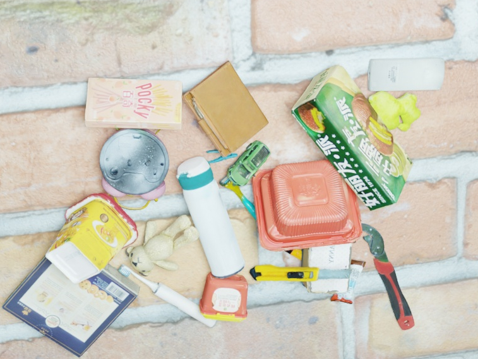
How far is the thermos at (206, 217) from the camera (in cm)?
105.8
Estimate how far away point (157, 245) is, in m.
1.025
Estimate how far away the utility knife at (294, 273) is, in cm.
107.7
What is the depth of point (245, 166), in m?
1.020
